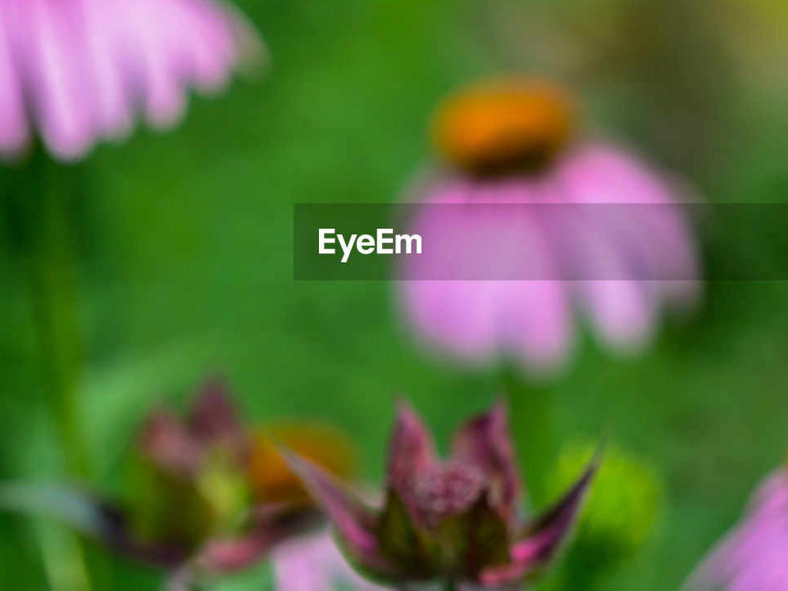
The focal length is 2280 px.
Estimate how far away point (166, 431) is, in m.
0.363
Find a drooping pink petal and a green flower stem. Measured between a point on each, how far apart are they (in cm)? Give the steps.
Drooping pink petal: at (48, 47), depth ~ 43.5 cm
Green flower stem: at (57, 303), depth ~ 40.2 cm
Difference in the image plane ~ 4.9 cm
Depth difference = 43.5 - 40.2 = 3.3 cm
Distance = sqrt(difference in the image plane**2 + depth difference**2) = sqrt(4.9**2 + 3.3**2) = 5.9 cm
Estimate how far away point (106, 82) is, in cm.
43.2
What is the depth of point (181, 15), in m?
0.464
